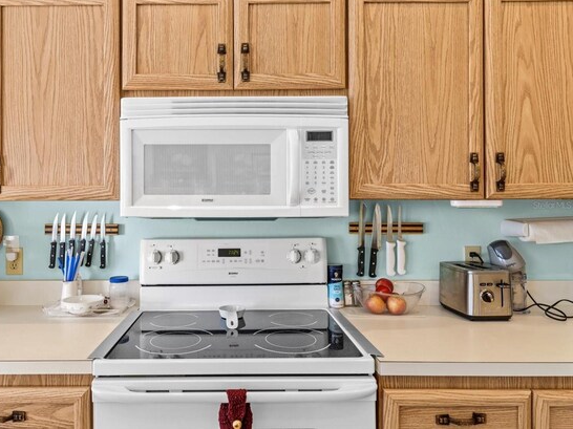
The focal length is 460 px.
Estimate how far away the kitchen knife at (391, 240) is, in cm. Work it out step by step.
Opposite edges: (391, 206), (390, 276)
True span across the view ≈ 29.8 cm
Apparent span = √((391 − 390)² + (276 − 206)²) = 70 px
Depth = focal length × true span / apparent span = 460 × 29.8 / 70 = 195.8 cm
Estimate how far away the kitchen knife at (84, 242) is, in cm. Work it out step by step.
Opposite edges: (85, 212), (81, 266)
True span across the view ≈ 22.7 cm
Apparent span = √((85 − 81)² + (266 − 212)²) = 54 px
Depth = focal length × true span / apparent span = 460 × 22.7 / 54 = 193.4 cm
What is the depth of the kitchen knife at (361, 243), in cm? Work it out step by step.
Opposite edges: (361, 201), (360, 276)
True span across the view ≈ 31.7 cm
Apparent span = √((361 − 360)² + (276 − 201)²) = 75 px
Depth = focal length × true span / apparent span = 460 × 31.7 / 75 = 194.4 cm
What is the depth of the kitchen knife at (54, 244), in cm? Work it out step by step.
Opposite edges: (56, 214), (51, 268)
True span across the view ≈ 23.2 cm
Apparent span = √((56 − 51)² + (268 − 214)²) = 54 px
Depth = focal length × true span / apparent span = 460 × 23.2 / 54 = 197.6 cm
